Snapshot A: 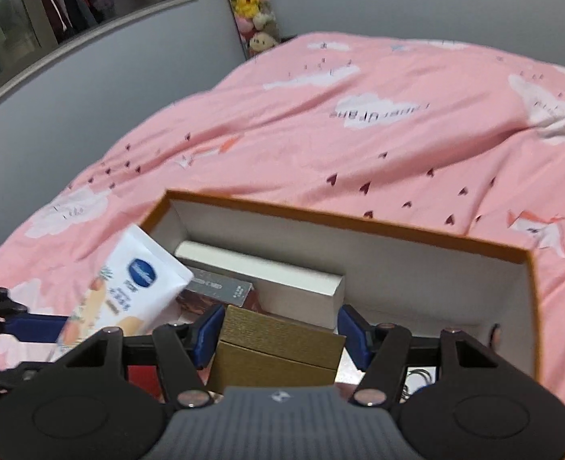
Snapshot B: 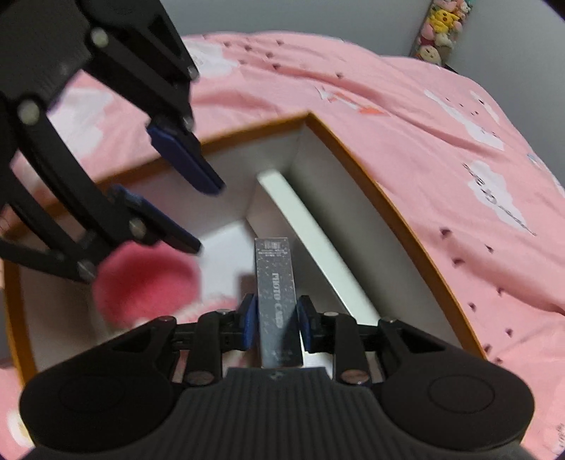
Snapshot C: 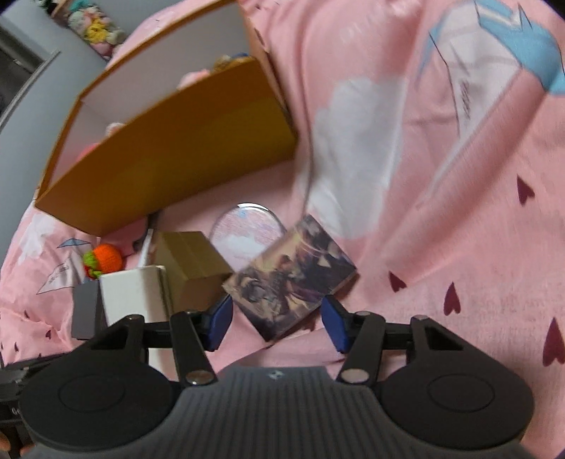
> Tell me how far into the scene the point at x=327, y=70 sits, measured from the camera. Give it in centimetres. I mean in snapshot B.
I'd estimate 40 cm.
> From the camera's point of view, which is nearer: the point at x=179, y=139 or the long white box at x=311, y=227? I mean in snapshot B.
The point at x=179, y=139 is closer to the camera.
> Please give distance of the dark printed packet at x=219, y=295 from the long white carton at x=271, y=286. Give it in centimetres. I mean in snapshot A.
About 4 cm.
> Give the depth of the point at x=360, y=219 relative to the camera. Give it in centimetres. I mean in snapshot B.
That's 16 cm.
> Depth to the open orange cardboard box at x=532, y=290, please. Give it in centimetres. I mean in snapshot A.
Approximately 13 cm.
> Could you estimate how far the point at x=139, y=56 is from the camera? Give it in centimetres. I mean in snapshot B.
About 8 cm from the camera.
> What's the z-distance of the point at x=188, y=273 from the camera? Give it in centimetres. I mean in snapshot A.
Somewhere near 15 cm.
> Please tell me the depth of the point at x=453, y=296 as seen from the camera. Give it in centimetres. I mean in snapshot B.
12 cm or so.
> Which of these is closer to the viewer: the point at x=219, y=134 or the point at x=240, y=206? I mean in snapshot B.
Looks like the point at x=219, y=134.
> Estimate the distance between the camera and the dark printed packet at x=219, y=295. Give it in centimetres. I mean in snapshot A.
Close to 24 cm.
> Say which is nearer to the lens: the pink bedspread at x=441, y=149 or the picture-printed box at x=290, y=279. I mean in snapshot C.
The pink bedspread is the nearer one.
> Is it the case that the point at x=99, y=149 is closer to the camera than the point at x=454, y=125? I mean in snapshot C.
nope
